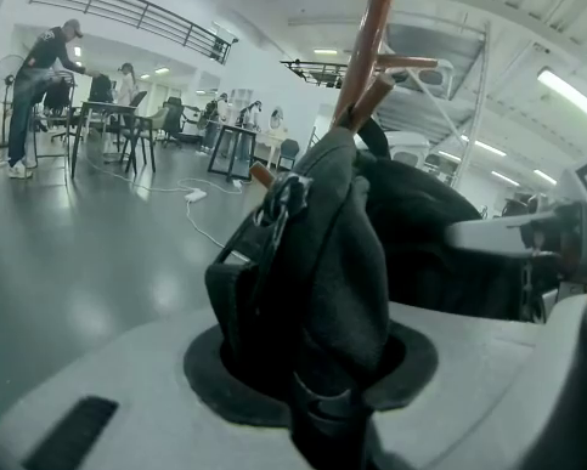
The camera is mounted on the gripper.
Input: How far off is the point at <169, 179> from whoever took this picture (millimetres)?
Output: 1840 mm.
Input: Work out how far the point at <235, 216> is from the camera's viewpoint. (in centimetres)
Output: 156.7 cm.
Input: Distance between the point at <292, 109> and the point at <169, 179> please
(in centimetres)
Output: 346.2 cm.
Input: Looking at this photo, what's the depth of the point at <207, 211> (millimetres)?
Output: 1493 mm.
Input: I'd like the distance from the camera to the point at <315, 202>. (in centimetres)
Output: 7.2 cm.
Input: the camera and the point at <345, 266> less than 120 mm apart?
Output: Yes.
